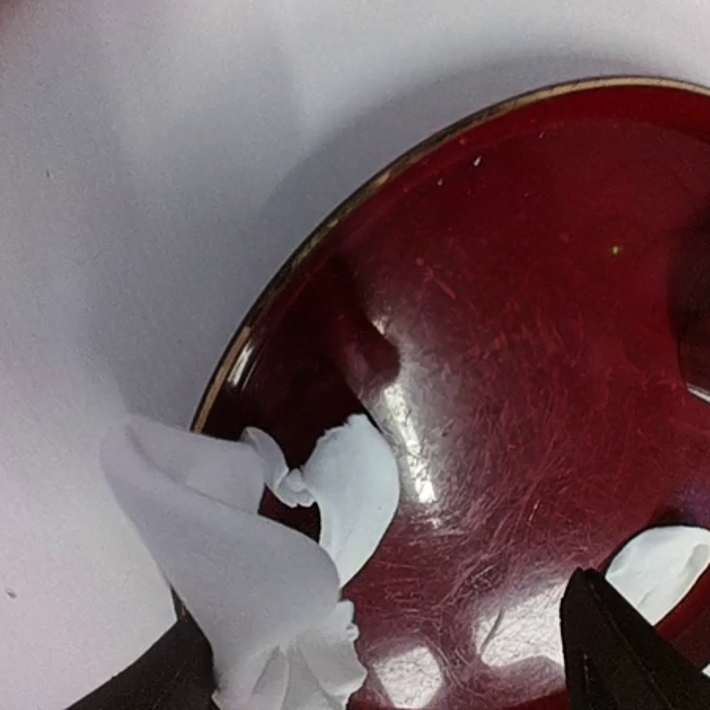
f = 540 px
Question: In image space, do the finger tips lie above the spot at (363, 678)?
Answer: yes

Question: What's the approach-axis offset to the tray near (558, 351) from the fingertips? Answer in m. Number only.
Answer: 0.081

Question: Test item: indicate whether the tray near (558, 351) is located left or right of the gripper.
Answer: right

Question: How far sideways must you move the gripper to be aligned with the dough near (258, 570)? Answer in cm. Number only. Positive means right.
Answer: -2.3

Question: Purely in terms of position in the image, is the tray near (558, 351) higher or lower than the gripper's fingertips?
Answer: higher

